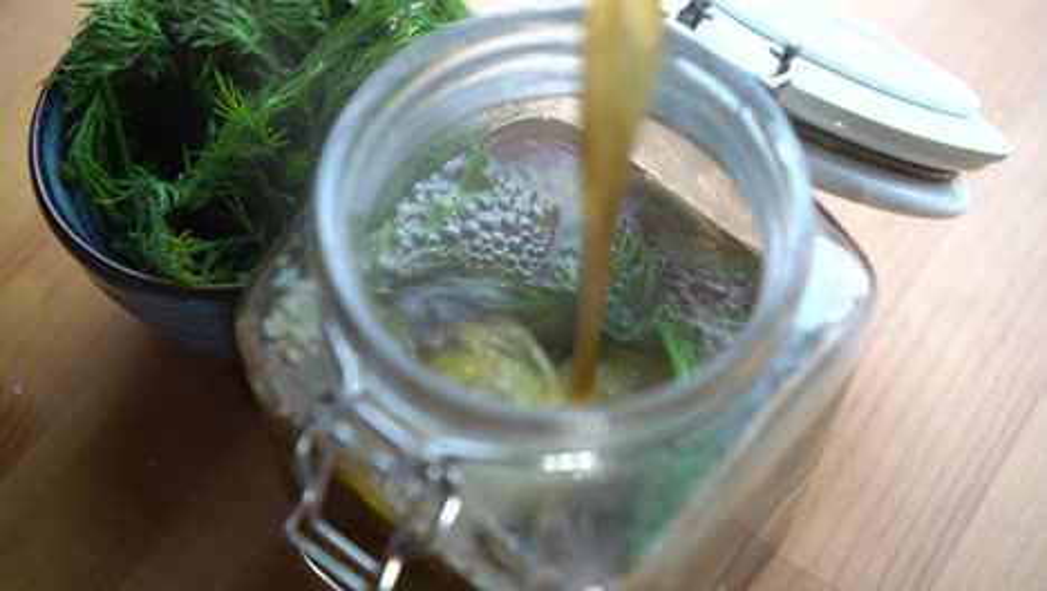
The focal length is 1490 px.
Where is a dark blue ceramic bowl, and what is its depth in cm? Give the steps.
Location: (106, 267)
Opposite edges: (30, 133), (220, 357)
Span in pixels = sqrt((220 - 30)^2 + (357 - 133)^2) = 294 px
Actual span ≈ 6.5 cm
Distance from the camera = focal length * actual span / span in pixels = 1490 * 6.5 / 294 = 32.9 cm
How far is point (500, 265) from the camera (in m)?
0.319
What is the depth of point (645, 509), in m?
0.276
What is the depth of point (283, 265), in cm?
30.7
